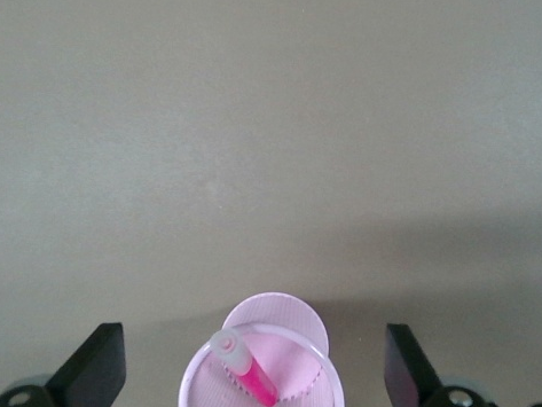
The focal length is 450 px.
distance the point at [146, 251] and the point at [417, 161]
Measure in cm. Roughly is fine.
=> Straight line: 22 centimetres.
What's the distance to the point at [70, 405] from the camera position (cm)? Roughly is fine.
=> Depth: 12 centimetres.
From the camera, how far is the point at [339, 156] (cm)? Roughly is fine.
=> Maybe 33 centimetres.
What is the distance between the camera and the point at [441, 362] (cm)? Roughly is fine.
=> Roughly 33 centimetres.
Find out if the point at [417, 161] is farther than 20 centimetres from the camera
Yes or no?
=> yes
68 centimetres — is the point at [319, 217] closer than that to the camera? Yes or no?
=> yes
